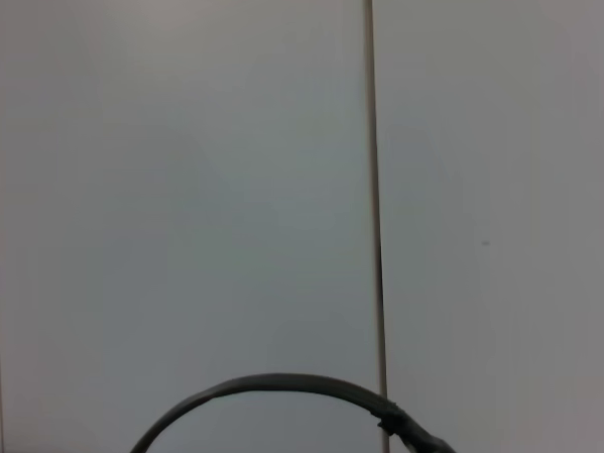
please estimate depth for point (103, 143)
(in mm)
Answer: 545
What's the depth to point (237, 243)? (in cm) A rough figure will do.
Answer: 49
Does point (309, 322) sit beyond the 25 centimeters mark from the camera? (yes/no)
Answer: yes
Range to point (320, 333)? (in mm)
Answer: 468
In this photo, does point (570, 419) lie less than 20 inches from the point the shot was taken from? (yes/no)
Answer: yes
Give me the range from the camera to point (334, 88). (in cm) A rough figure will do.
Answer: 46
